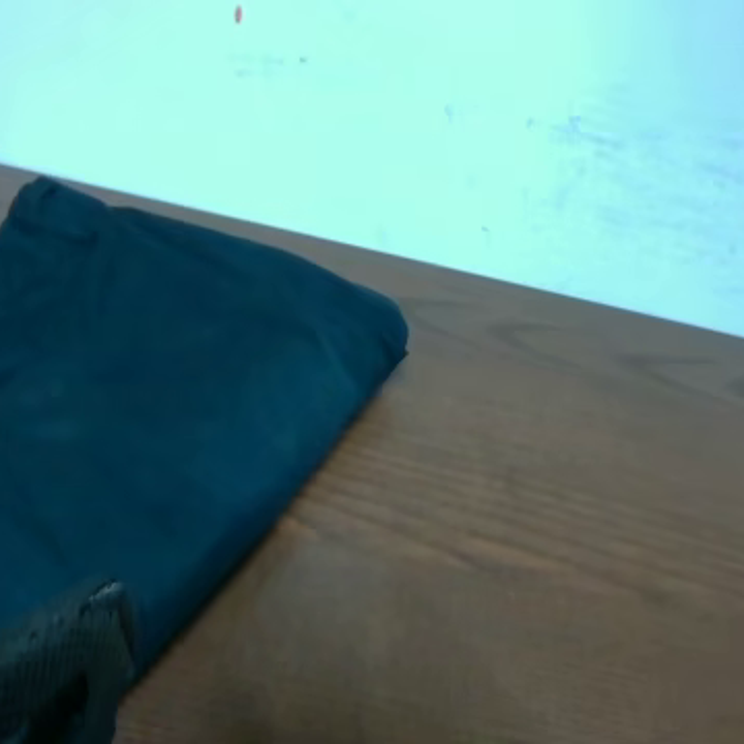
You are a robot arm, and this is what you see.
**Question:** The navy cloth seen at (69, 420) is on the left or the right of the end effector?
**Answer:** left

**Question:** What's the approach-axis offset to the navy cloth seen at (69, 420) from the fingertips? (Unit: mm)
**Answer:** 187

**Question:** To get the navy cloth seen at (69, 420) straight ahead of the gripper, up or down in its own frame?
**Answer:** down

